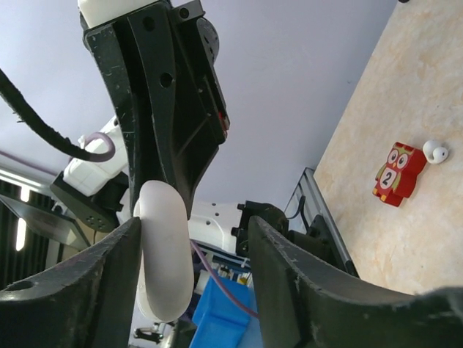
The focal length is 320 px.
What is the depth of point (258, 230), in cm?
12.7
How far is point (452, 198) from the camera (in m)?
0.295
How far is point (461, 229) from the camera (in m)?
0.274
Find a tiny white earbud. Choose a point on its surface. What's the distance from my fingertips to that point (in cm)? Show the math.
Where the fingertips would meet: at (196, 222), depth ≈ 14.9 cm
Tiny white earbud: at (436, 153), depth ≈ 32.1 cm
Ahead = object depth - fingertip depth = 32.1 - 14.9 = 17.2 cm
Right of the fingertips ≈ 24.1 cm
Down from the fingertips ≈ -4.6 cm
Distance = √(ahead² + right² + down²) = √(17.2² + 24.1² + (-4.6)²) = 30.0 cm
